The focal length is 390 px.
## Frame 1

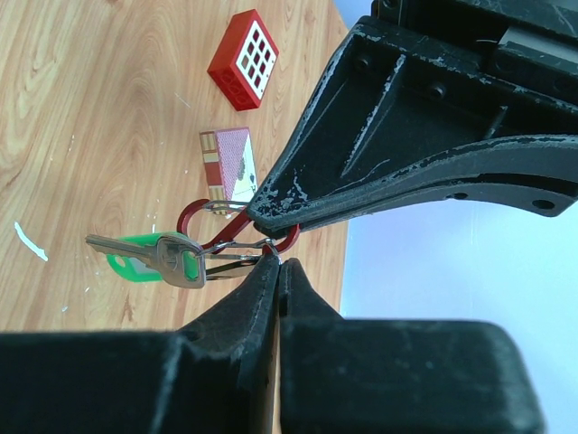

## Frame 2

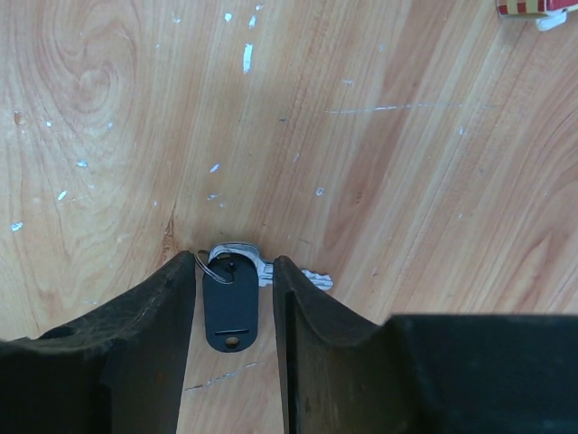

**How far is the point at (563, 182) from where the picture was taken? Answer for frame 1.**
5.4 inches.

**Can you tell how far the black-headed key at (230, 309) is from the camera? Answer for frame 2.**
6.0 inches.

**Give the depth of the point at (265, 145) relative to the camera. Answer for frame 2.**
5.4 inches.

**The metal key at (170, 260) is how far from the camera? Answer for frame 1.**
6.2 inches.

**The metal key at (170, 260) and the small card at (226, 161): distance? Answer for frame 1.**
10.7 inches.

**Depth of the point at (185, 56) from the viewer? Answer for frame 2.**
4.7 inches.

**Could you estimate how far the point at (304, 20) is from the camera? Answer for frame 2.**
4.8 inches.

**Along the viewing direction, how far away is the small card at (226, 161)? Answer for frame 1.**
16.4 inches.

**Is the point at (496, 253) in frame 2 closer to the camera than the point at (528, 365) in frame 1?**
Yes.

